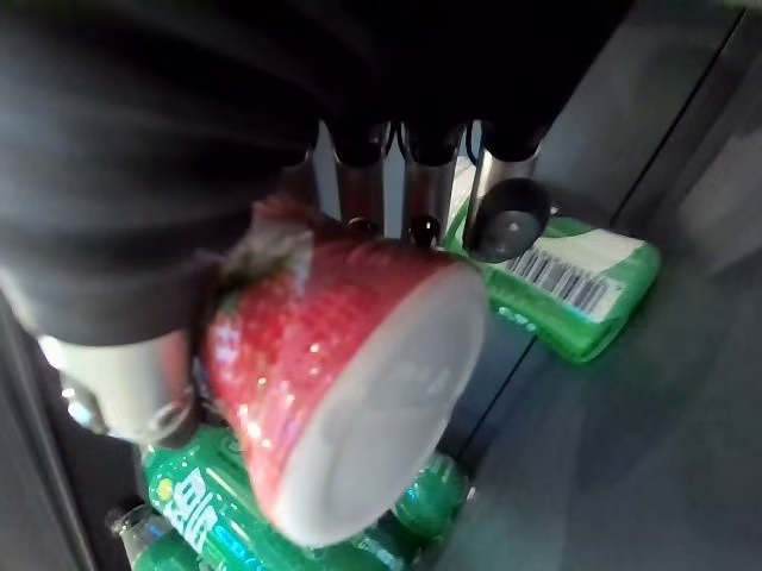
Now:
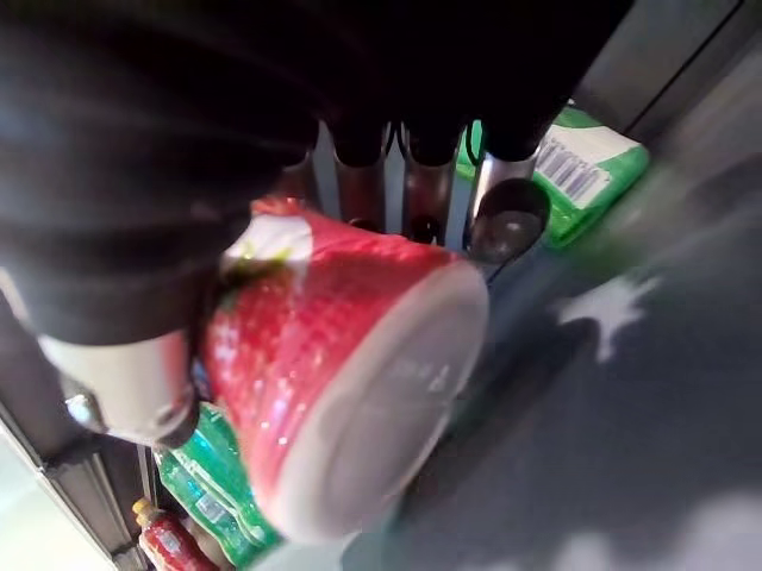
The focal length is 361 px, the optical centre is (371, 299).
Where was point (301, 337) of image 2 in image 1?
moved
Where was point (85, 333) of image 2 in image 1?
on the gripper
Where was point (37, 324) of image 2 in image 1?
on the gripper
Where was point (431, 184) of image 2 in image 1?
on the gripper
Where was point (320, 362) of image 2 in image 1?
moved
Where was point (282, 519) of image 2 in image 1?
on the gripper
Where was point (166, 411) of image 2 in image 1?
on the gripper
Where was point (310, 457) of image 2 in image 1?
moved
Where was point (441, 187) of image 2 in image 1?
on the gripper
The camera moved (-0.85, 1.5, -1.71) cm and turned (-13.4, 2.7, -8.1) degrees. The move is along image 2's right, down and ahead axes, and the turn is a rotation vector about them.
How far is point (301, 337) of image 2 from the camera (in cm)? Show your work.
In image 1: it moved, so can't triangulate
Depth ≈ 6.7 cm
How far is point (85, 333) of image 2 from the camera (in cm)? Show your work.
In image 1: it moves with the camera, so can't triangulate
Depth ≈ 6.1 cm
